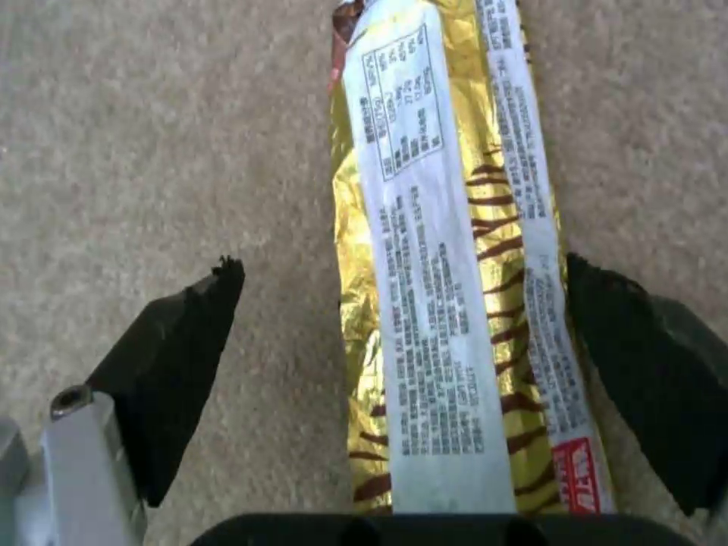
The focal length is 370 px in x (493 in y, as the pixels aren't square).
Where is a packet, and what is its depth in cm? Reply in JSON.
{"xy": [471, 419], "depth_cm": 10.0}
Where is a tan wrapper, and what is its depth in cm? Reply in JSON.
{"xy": [497, 226], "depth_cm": 10.8}
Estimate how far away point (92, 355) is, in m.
0.150
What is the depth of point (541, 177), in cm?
11.6
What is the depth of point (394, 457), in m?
0.105
